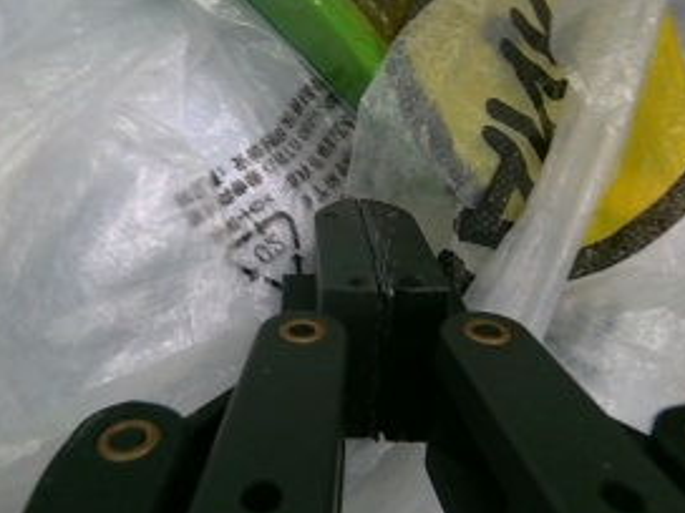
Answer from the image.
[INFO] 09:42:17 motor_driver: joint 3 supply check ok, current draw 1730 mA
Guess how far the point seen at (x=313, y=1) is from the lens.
~11.0 cm.
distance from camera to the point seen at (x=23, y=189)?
~9.2 cm.
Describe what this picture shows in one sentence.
A closed black gripper points at crumpled, translucent plastic with dark printing and a yellow patch, with something bright green near the top.
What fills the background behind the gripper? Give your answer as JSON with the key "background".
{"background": "crumpled translucent plastic"}
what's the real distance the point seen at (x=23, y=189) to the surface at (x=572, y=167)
~10.7 cm.
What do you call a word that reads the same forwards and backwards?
A palindrome
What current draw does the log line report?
1730 mA
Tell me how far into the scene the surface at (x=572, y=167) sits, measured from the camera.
~11.7 cm.
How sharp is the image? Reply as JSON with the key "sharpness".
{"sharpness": "somewhat soft and grainy"}
